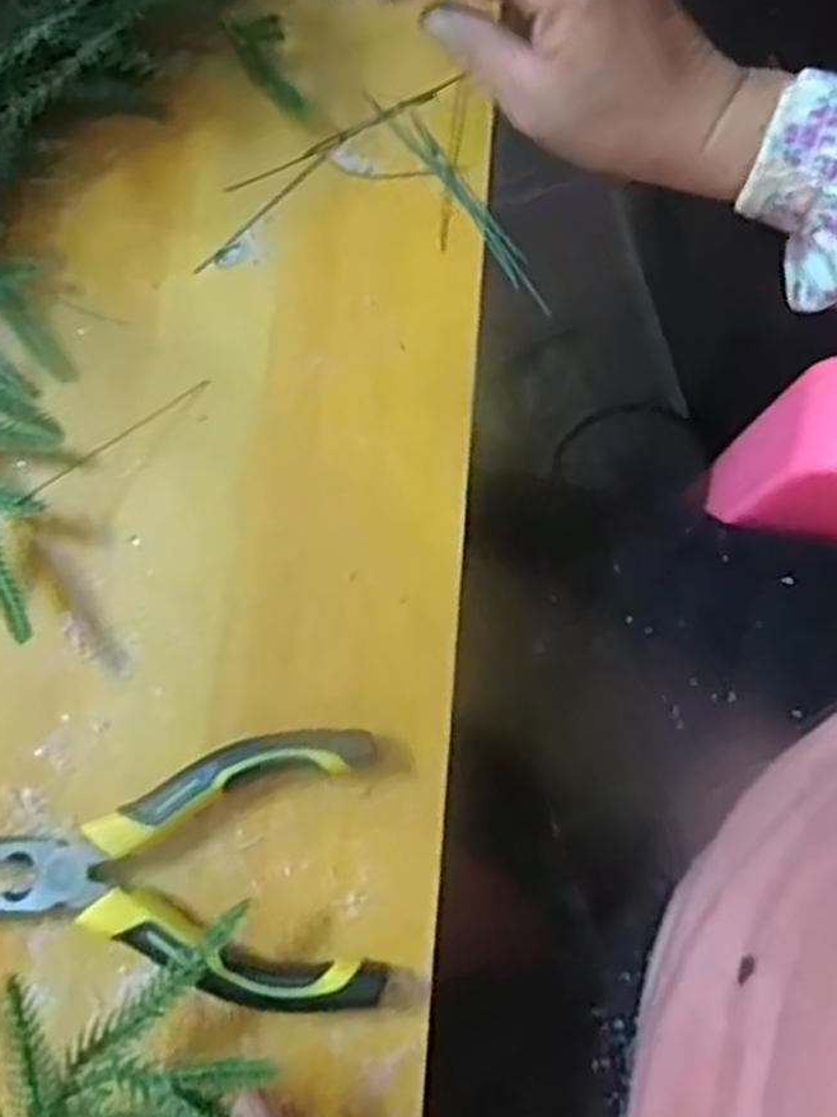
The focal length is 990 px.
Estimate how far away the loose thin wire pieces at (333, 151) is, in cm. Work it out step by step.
Edge pixels: (195, 268), (548, 311)
True span ≈ 14.5 cm
Span in the image = √((548 - 195)² + (311 - 268)²) = 356 px
Distance from the camera = focal length · true span / span in the image = 990 · 14.5 / 356 = 40.3 cm
